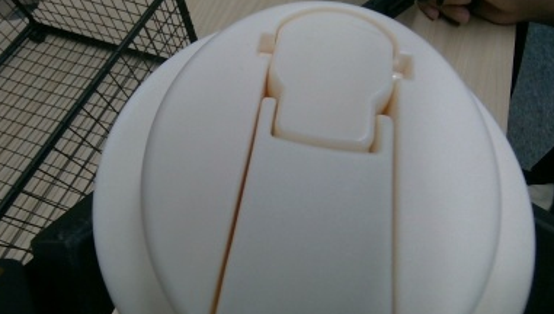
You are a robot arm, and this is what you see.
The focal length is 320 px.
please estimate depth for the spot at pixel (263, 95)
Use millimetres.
About 69 millimetres.

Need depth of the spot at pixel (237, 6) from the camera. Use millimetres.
About 344 millimetres.

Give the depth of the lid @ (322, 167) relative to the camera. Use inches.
About 2.4 inches.

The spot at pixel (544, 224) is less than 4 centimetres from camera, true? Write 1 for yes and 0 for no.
0

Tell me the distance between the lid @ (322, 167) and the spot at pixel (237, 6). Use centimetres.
About 33.2 centimetres.

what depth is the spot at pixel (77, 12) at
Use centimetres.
About 34.6 centimetres.

